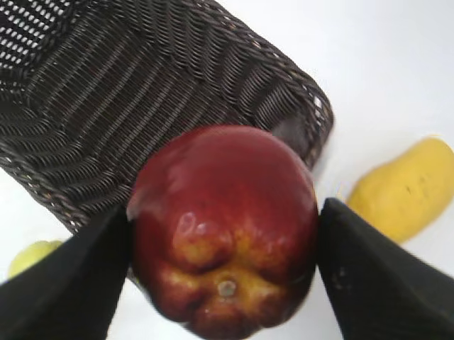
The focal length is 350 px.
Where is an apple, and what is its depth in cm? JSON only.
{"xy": [223, 227], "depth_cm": 9.2}
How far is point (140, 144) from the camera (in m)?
0.347
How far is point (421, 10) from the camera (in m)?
0.333
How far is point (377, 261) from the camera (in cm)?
8.2
